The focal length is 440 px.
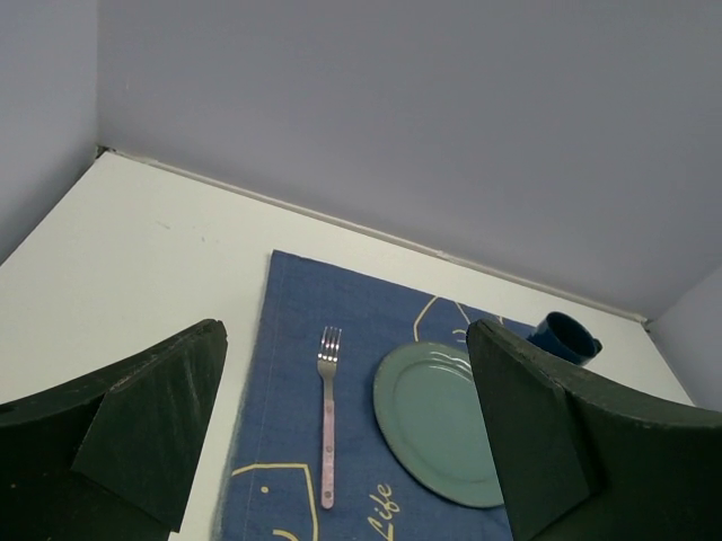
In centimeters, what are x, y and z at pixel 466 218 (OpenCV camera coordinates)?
(18.6, -10.7, 80.4)

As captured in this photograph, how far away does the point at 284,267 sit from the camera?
24.80 inches

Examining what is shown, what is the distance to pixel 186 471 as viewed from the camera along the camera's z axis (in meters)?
0.12

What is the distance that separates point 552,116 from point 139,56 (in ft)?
2.03

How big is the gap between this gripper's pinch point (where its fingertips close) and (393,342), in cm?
46.7

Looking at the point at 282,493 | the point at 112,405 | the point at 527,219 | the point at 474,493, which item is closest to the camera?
the point at 112,405

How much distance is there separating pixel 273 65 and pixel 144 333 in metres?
0.41

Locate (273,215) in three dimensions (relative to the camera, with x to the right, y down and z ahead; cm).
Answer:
(-14.8, -9.9, 72.0)

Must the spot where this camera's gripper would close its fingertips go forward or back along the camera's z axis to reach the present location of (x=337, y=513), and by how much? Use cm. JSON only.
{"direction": "forward", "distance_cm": 26.5}

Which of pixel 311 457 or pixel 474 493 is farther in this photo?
pixel 474 493

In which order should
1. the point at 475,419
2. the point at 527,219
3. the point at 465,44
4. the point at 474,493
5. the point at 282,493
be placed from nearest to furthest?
1. the point at 282,493
2. the point at 474,493
3. the point at 475,419
4. the point at 465,44
5. the point at 527,219

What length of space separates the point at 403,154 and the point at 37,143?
19.63 inches

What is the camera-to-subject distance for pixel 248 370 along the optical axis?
0.49 metres

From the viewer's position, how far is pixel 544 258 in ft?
2.85

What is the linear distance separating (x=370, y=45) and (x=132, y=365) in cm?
62.2

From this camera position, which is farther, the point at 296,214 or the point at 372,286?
the point at 296,214

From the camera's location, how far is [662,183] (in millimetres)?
767

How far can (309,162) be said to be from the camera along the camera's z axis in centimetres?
72.6

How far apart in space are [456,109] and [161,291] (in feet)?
1.62

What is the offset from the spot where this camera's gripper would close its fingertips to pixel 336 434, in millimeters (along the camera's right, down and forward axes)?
(-24, 153, 323)

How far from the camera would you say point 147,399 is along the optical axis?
0.10m

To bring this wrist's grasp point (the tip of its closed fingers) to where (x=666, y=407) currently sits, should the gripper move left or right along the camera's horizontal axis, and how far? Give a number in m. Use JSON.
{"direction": "right", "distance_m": 0.057}

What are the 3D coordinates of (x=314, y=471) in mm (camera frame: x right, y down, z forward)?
(-50, 193, 434)

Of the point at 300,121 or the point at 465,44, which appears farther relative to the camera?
the point at 300,121

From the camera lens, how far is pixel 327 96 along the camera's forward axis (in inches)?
25.91

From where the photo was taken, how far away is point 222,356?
0.494 ft

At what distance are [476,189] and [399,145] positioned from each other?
0.16 m
